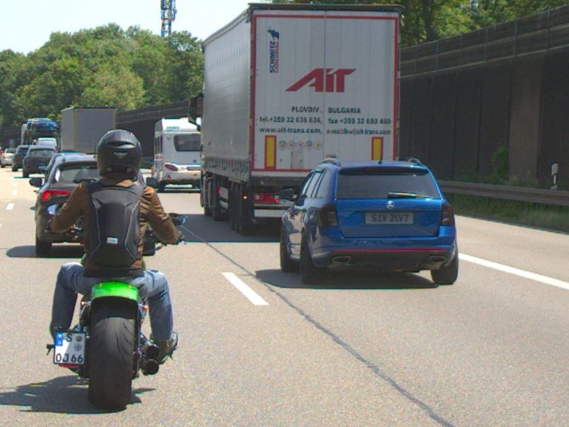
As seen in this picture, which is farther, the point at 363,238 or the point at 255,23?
the point at 255,23

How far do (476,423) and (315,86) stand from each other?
25.9m

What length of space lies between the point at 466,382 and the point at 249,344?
10.7ft

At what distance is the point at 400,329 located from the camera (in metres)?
20.2

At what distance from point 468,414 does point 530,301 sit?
1033cm

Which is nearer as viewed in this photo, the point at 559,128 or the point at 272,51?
the point at 272,51

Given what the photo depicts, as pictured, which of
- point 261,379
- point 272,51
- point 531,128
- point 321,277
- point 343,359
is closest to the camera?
point 261,379

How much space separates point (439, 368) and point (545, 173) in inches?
1707

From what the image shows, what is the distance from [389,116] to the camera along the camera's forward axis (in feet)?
128

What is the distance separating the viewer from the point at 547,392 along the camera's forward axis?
15.0 metres

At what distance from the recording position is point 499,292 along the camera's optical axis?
998 inches

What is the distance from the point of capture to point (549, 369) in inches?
656

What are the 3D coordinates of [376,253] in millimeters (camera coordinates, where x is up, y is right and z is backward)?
(-445, 1016, -25719)

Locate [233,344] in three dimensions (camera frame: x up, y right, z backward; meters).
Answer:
(-1.04, -0.40, -18.42)

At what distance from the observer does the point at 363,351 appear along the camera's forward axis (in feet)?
59.7

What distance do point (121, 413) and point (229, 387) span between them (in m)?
2.31

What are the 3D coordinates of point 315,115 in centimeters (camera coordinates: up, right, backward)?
(164, 52, -3895)

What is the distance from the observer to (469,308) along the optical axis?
74.9ft

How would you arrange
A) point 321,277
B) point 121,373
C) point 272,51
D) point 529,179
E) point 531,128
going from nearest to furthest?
point 121,373, point 321,277, point 272,51, point 529,179, point 531,128

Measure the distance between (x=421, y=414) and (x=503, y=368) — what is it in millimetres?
3123

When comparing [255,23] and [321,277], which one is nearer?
[321,277]

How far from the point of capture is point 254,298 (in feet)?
79.5

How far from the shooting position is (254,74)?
43589 mm
